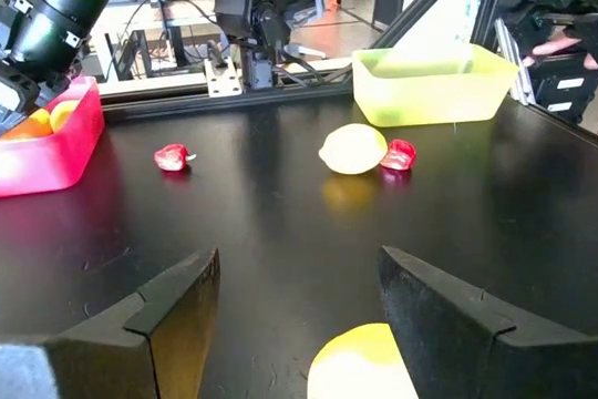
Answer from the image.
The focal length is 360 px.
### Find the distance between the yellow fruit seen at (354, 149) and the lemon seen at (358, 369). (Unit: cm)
24.4 centimeters

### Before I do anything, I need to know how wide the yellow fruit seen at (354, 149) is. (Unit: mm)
64 millimeters

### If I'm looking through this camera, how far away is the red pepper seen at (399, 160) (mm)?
383 millimeters

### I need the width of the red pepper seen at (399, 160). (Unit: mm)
31 millimeters

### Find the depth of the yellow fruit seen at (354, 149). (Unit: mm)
369 millimeters

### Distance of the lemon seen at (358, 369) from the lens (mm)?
170 millimeters

